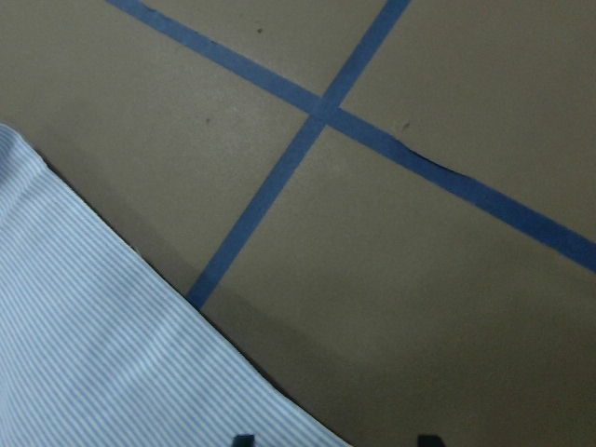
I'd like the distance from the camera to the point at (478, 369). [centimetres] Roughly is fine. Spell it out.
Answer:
Sixteen centimetres
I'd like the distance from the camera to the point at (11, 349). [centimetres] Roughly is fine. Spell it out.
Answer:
Twenty-two centimetres
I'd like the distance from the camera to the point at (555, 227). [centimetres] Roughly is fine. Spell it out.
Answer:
Seventeen centimetres
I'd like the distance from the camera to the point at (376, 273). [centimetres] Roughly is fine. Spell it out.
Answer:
Eighteen centimetres
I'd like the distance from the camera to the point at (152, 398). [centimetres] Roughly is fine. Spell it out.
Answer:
Nineteen centimetres
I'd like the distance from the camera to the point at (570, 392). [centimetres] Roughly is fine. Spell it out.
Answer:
Fifteen centimetres
